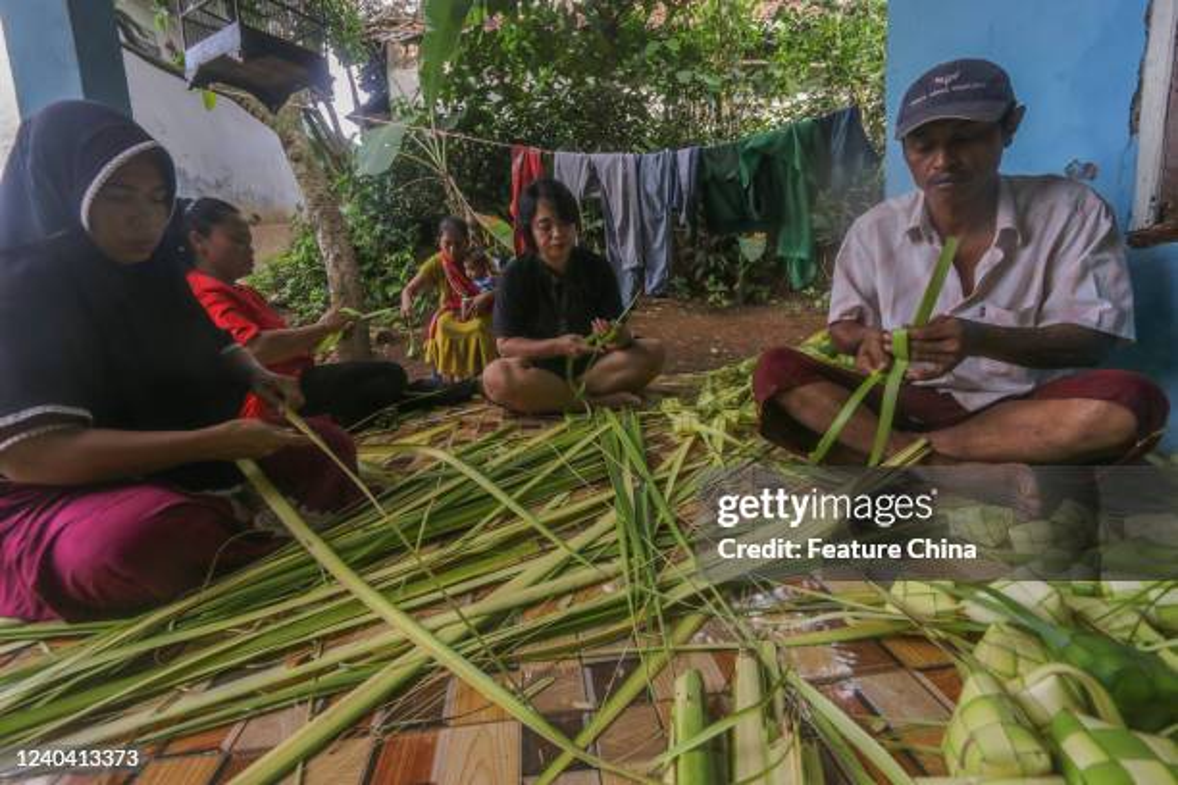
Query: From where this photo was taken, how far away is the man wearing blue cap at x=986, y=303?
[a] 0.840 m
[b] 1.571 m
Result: [b] 1.571 m
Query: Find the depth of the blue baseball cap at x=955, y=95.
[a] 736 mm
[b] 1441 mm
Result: [b] 1441 mm
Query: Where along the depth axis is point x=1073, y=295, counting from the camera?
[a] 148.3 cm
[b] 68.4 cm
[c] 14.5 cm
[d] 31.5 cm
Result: [a] 148.3 cm
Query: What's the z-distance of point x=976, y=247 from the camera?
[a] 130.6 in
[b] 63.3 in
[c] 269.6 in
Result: [b] 63.3 in
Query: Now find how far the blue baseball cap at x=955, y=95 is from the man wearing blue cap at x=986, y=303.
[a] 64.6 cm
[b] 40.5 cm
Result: [b] 40.5 cm
